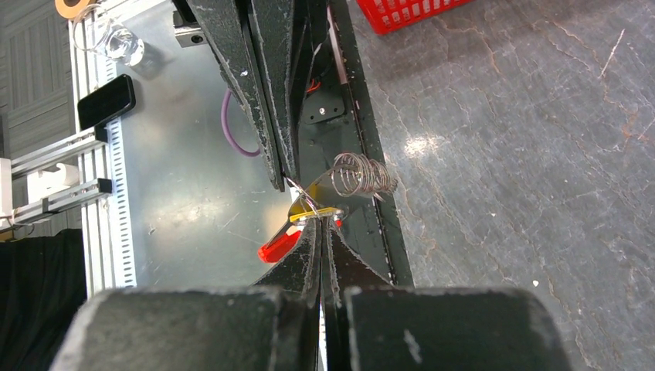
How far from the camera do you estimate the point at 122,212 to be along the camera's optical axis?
64.4 cm

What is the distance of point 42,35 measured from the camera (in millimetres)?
2082

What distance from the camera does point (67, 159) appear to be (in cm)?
70.0

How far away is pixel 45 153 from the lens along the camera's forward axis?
70.1 cm

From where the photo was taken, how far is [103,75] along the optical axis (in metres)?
0.702

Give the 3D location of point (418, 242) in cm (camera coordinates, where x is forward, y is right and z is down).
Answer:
(47.2, 13.1, 7.9)

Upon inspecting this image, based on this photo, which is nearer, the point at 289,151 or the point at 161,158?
the point at 289,151

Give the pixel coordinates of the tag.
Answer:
[279,243]

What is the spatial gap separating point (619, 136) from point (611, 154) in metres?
0.025

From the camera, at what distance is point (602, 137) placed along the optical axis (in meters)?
0.416

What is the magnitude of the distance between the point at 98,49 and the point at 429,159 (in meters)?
0.690

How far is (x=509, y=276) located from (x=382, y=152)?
242 mm

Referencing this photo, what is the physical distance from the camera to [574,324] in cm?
40.5

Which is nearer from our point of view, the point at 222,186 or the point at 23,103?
the point at 222,186

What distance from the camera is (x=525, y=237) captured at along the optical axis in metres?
0.431

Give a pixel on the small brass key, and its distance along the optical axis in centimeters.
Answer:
[317,215], 15.2 centimeters

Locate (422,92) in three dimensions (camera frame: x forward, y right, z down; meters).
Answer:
(0.492, 0.143, -0.139)

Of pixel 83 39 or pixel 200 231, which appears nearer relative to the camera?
pixel 200 231

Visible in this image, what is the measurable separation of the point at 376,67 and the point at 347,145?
0.131 metres
